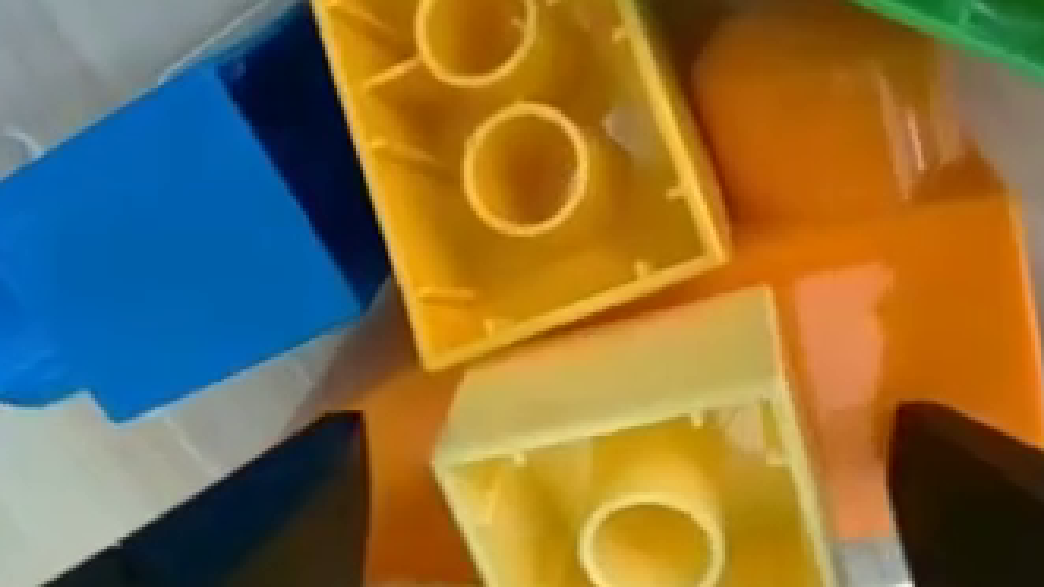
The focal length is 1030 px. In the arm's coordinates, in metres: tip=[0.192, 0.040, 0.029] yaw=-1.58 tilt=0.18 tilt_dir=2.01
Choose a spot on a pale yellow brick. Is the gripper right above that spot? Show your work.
Pale yellow brick: pixel (638, 531)
Spot straight below the gripper: (657, 467)
Gap right in the picture: about -0.001 m
Gap up in the picture: about 0.001 m
Picture right, in the arm's axes = (cos(yaw), sin(yaw)) = (cos(-1.58), sin(-1.58)) = (-0.009, -1.000)
Picture up, in the arm's axes = (-sin(yaw), cos(yaw)) = (1.000, -0.009)
Move = gap right * picture right + gap up * picture up = -0.001 * (-0.009, -1.000) + 0.001 * (1.000, -0.009) = (0.001, 0.001) m
New position = tip + move = (0.192, 0.040) + (0.001, 0.001) = (0.193, 0.041) m
Length of the move = sqrt(0.001^2 + 0.001^2) = 0.001 m
Lined up (within 0.02 m)? 0.001 < 0.02, so yes
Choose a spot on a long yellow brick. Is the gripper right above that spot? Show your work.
Long yellow brick: pixel (493, 29)
Spot straight below the gripper: (657, 467)
Gap right in the picture: about -0.019 m
Gap up in the picture: about 0.043 m
Picture right, in the arm's axes = (cos(yaw), sin(yaw)) = (cos(-1.58), sin(-1.58)) = (-0.009, -1.000)
Picture up, in the arm's axes = (-sin(yaw), cos(yaw)) = (1.000, -0.009)
Move = gap right * picture right + gap up * picture up = -0.019 * (-0.009, -1.000) + 0.043 * (1.000, -0.009) = (0.043, 0.019) m
New position = tip + move = (0.192, 0.040) + (0.043, 0.019) = (0.235, 0.059) m
Length of the move = sqrt(0.043^2 + 0.019^2) = 0.047 m
Lined up (within 0.02 m)? 0.047 >= 0.02, so no
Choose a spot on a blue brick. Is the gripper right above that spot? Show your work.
Blue brick: pixel (137, 247)
Spot straight below the gripper: (657, 467)
Gap right in the picture: about -0.057 m
Gap up in the picture: about 0.020 m
Picture right, in the arm's axes = (cos(yaw), sin(yaw)) = (cos(-1.58), sin(-1.58)) = (-0.009, -1.000)
Picture up, in the arm's axes = (-sin(yaw), cos(yaw)) = (1.000, -0.009)
Move = gap right * picture right + gap up * picture up = -0.057 * (-0.009, -1.000) + 0.020 * (1.000, -0.009) = (0.021, 0.057) m
New position = tip + move = (0.192, 0.040) + (0.021, 0.057) = (0.213, 0.097) m
Length of the move = sqrt(0.021^2 + 0.057^2) = 0.061 m
Lined up (within 0.02 m)? 0.061 >= 0.02, so no
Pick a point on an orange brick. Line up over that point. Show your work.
Orange brick: pixel (894, 247)
Spot straight below the gripper: (657, 467)
Gap right in the picture: about 0.022 m
Gap up in the picture: about 0.023 m
Picture right, in the arm's axes = (cos(yaw), sin(yaw)) = (cos(-1.58), sin(-1.58)) = (-0.009, -1.000)
Picture up, in the arm's axes = (-sin(yaw), cos(yaw)) = (1.000, -0.009)
Move = gap right * picture right + gap up * picture up = 0.022 * (-0.009, -1.000) + 0.023 * (1.000, -0.009) = (0.023, -0.022) m
New position = tip + move = (0.192, 0.040) + (0.023, -0.022) = (0.215, 0.018) m
Length of the move = sqrt(0.023^2 + (-0.022)^2) = 0.032 m
Lined up to begin with (within 0.02 m)? 0.032 >= 0.02, so no
